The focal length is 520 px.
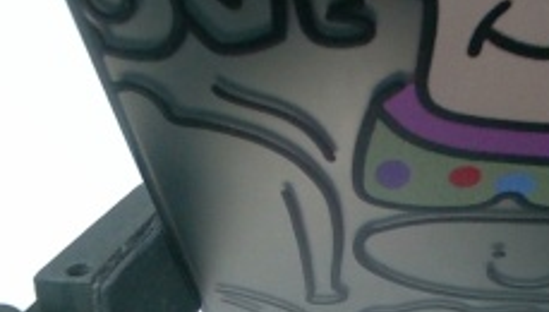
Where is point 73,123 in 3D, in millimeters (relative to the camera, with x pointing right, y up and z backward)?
(-81, 13, -230)

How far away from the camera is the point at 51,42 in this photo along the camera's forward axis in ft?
0.851

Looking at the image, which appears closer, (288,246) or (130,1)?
(130,1)

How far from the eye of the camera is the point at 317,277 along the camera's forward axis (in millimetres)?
73

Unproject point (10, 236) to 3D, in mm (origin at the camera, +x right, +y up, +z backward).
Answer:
(-93, -29, -203)

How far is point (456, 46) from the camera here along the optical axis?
0.043 metres

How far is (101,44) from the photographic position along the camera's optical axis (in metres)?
0.052

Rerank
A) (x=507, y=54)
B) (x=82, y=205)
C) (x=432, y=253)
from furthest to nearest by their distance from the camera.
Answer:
(x=82, y=205) → (x=432, y=253) → (x=507, y=54)

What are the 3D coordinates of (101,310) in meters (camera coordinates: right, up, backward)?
(-0.021, -0.019, -0.068)

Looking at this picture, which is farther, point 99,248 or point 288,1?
point 99,248

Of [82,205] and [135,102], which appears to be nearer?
[135,102]

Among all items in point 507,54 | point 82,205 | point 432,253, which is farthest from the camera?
point 82,205

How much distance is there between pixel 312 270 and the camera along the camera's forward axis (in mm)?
72

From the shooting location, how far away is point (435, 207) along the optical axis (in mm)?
58

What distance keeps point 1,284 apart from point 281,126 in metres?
0.172

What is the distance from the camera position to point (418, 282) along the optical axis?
7.0cm

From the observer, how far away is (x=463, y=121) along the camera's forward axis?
0.157ft

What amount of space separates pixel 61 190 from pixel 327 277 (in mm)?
163

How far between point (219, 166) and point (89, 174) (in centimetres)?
16.7

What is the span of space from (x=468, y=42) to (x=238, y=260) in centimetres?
4.5

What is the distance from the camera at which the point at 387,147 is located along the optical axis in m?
0.053

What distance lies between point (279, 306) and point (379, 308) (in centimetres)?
1.6

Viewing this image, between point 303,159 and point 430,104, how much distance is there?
0.016 metres
